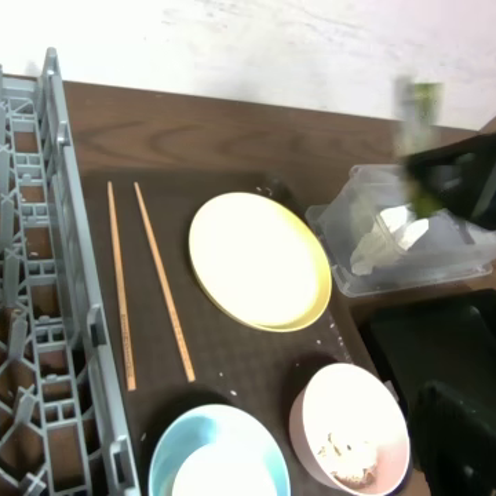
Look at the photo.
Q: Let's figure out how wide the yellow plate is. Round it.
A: 0.18m.
